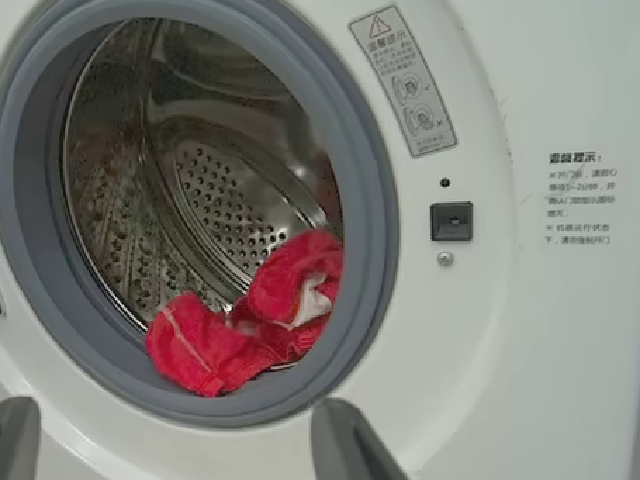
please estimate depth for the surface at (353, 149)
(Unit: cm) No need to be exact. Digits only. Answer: 41
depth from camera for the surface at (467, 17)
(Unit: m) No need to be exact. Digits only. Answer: 0.35
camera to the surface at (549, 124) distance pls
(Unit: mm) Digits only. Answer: 359
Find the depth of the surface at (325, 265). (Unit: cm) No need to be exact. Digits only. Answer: 54
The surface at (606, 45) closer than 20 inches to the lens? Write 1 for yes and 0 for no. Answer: 1
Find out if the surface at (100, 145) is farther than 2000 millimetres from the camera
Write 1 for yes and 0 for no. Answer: 0
